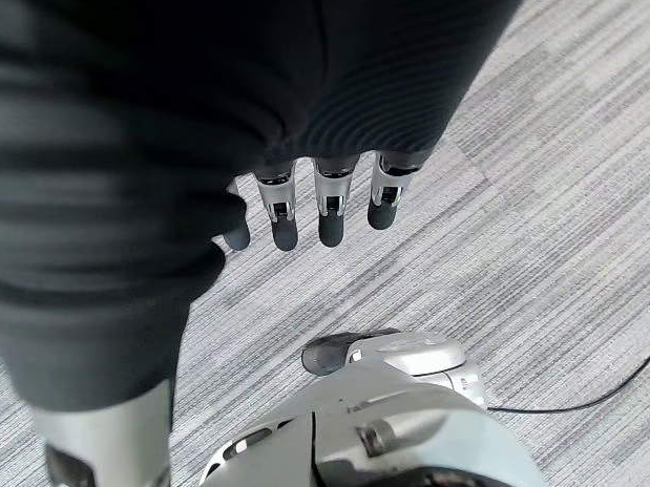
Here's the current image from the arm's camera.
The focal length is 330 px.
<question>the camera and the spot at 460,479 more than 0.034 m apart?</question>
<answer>yes</answer>
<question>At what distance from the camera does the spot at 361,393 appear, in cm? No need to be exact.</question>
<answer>16 cm</answer>
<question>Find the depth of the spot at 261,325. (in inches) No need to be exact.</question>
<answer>22 in</answer>
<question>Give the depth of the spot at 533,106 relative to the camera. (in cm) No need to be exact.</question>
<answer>65 cm</answer>
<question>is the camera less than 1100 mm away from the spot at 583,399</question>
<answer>yes</answer>
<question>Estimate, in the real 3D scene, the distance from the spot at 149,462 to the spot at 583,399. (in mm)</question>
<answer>736 mm</answer>
